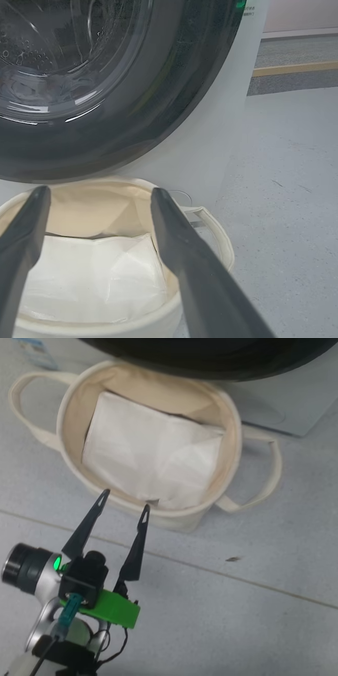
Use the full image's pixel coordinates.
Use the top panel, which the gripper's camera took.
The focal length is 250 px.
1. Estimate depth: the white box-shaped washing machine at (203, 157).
48.6 centimeters
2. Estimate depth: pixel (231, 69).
38.6 centimeters
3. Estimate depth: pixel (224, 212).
69.7 centimeters
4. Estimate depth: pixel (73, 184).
43.1 centimeters
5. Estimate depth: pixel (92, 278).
43.4 centimeters
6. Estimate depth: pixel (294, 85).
133.3 centimeters
